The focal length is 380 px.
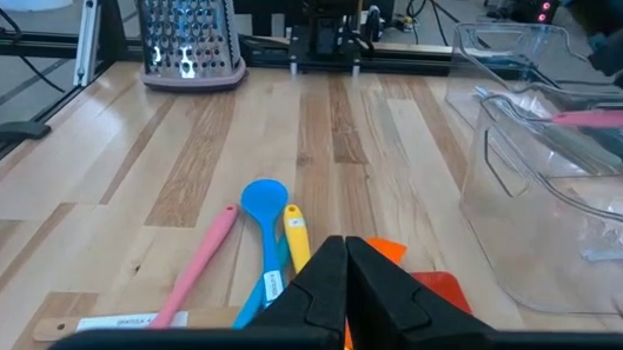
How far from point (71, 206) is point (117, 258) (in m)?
0.092

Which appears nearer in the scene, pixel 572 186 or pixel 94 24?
pixel 572 186

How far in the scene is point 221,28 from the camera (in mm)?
569

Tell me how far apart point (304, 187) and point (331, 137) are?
11.5 centimetres

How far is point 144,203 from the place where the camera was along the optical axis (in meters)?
0.365

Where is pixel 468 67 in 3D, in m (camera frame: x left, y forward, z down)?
(-0.287, 0.706, -0.196)

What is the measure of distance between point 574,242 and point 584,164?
0.853 ft

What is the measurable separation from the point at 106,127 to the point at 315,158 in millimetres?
266

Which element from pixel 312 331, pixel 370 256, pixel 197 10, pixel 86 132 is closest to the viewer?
pixel 312 331

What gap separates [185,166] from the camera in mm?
419

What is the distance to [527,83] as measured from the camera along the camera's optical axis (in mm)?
663

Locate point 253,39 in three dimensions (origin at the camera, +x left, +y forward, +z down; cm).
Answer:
(10.9, 73.2, -25.5)

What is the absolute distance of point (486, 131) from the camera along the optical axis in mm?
324

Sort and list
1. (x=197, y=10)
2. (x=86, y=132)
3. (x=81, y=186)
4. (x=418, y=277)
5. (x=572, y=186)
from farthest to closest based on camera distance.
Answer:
(x=197, y=10), (x=86, y=132), (x=572, y=186), (x=81, y=186), (x=418, y=277)

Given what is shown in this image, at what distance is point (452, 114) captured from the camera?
55.8 centimetres

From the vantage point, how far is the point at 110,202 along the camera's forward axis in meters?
0.364

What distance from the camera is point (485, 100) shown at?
13.56 inches

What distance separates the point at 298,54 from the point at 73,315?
1.735 ft

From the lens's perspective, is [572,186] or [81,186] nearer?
[81,186]

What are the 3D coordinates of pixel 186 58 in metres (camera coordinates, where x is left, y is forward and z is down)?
(0.183, 0.566, -0.171)

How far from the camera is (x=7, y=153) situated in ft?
1.385

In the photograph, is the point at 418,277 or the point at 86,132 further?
the point at 86,132

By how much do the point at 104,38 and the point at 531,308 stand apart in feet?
2.351
